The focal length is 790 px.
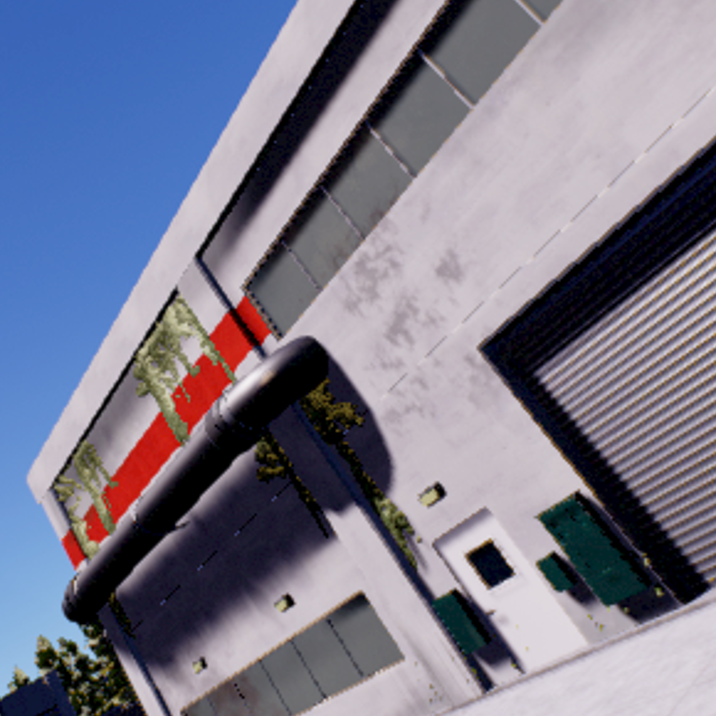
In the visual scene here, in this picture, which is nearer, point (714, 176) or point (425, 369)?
point (714, 176)

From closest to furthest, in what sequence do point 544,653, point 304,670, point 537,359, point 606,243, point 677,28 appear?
point 677,28 → point 606,243 → point 537,359 → point 544,653 → point 304,670

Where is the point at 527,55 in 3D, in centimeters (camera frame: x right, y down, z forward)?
(227, -431, 1175)

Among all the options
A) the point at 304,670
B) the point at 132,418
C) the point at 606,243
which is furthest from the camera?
the point at 132,418

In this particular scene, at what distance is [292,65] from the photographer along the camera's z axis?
1398 centimetres

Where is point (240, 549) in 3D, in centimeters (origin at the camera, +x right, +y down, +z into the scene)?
(-284, 444, 1838)

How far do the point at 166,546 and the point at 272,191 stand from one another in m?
10.2

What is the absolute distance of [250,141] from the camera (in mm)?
15009

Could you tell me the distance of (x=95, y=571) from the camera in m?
20.6

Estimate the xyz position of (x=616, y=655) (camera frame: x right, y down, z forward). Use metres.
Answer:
(3.21, 3.87, 11.40)

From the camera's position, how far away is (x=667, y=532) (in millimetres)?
12508

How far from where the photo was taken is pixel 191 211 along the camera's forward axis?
1650cm

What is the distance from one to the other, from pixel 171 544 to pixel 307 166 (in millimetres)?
10805

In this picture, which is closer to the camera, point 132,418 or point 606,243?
point 606,243

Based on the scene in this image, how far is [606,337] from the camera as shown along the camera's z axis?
40.6 ft

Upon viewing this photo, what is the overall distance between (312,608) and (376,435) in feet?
15.3

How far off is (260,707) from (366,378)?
379 inches

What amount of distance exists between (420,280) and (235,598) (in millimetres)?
9631

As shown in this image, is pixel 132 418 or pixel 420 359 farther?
pixel 132 418

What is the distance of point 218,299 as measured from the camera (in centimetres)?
1664

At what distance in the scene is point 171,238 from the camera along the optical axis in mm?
17121

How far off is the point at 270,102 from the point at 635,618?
1034cm

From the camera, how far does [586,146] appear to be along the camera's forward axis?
11571 mm
